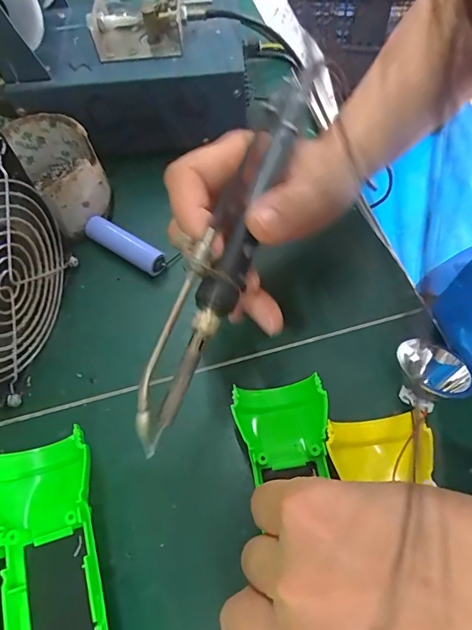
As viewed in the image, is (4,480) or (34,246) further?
(34,246)

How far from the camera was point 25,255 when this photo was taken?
24.9 cm

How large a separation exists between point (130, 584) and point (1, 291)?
0.556ft

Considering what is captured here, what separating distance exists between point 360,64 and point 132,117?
1.077 metres

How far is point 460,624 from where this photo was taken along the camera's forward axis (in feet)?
0.398

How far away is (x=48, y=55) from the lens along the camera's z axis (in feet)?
1.049

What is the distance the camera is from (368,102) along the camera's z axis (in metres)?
0.278

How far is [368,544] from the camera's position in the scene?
0.140m

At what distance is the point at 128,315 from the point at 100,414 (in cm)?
7.2

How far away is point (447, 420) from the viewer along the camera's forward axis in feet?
0.808

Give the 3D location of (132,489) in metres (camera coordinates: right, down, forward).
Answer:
(-0.058, 0.098, 0.240)

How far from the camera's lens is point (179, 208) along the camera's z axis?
0.199 m

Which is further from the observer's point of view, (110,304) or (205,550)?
(110,304)

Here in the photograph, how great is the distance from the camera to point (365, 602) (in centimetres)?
13.2

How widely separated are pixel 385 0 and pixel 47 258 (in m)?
1.196

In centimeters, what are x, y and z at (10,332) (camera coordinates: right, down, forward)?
(-13.1, 1.0, 24.9)

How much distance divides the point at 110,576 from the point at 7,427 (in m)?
0.110

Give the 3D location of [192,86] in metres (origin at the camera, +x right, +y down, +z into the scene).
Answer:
(-0.032, -0.167, 0.313)

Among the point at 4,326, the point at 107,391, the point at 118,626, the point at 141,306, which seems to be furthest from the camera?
the point at 141,306

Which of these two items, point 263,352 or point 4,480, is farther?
point 263,352

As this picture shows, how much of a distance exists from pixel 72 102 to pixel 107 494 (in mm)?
273

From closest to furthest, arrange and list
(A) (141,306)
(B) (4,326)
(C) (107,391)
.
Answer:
(B) (4,326) < (C) (107,391) < (A) (141,306)

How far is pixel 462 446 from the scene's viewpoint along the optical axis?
0.247 meters
